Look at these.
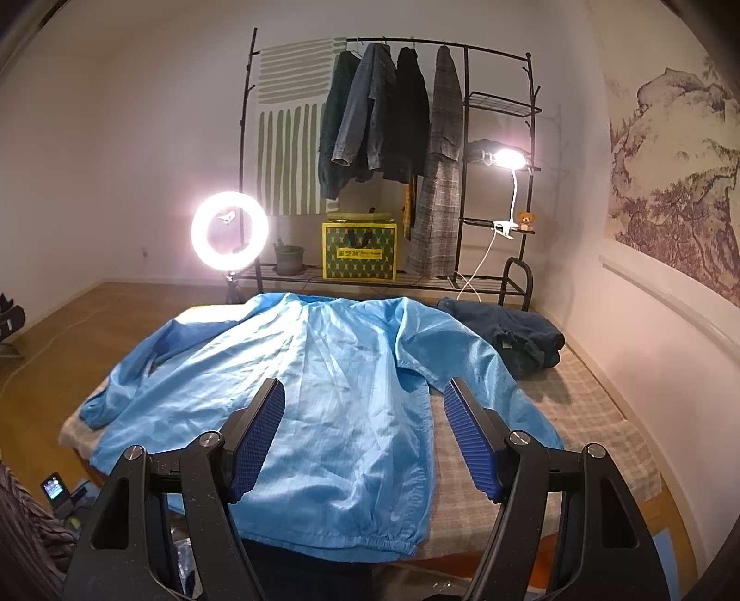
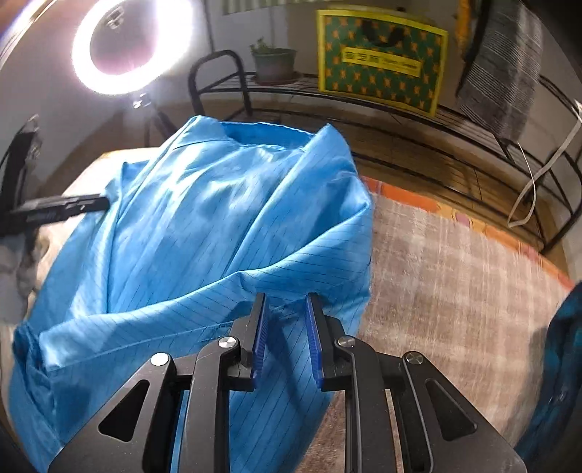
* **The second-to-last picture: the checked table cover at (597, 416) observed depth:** 39 cm
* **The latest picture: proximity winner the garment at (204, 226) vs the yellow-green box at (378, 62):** the garment
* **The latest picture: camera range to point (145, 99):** 33 cm
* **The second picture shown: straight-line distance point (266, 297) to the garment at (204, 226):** 7 cm
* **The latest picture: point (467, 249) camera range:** 13 cm
